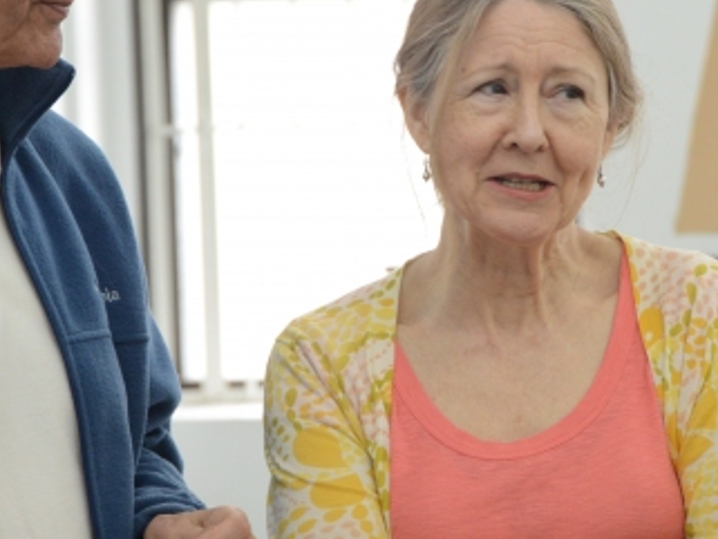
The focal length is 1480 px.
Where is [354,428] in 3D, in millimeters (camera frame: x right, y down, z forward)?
(-5, 170, 1591)

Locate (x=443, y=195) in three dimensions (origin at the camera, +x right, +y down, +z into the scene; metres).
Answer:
(0.09, -0.08, 1.65)

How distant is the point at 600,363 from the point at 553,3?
0.40 m

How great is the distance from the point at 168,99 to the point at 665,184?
65.4 inches

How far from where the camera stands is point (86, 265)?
1.53 meters

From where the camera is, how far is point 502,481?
60.4 inches

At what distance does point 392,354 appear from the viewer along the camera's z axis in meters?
1.63

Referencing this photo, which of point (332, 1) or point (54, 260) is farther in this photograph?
point (332, 1)

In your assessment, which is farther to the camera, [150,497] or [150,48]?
[150,48]

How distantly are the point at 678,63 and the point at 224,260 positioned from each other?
1.58 metres

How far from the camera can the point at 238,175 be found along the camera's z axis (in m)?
4.74

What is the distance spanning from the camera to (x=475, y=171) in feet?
5.22

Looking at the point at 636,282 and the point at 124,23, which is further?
the point at 124,23

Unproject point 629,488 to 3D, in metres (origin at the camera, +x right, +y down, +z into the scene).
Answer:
(0.28, 0.23, 1.52)

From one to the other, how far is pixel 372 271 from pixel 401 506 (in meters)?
3.13

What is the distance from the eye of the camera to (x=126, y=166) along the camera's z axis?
482 centimetres

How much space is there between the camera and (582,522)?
152cm

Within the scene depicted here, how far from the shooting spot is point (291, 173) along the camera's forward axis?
4696mm

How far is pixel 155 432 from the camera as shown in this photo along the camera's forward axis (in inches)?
66.7

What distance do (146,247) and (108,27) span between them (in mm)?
712

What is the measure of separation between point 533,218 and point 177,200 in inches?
134
